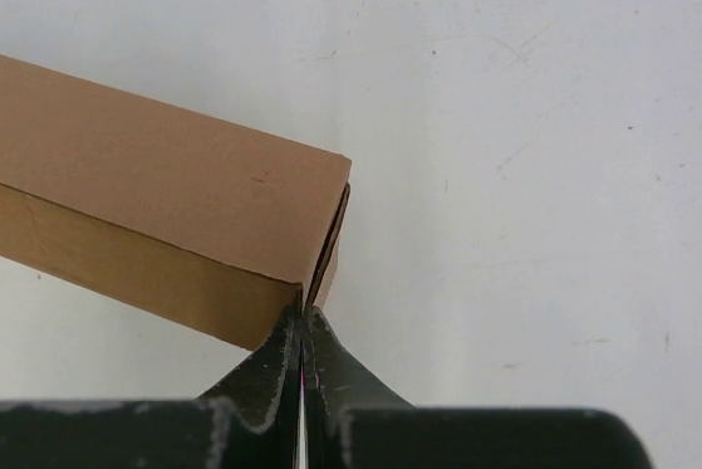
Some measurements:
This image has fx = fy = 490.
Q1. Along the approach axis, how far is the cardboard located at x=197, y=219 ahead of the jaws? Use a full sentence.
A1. The approach-axis offset between the TCP and the cardboard located at x=197, y=219 is 2.3 centimeters.

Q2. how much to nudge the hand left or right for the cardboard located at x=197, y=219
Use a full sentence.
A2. The left-right offset of the cardboard located at x=197, y=219 with respect to the end effector is 3.2 centimeters left.

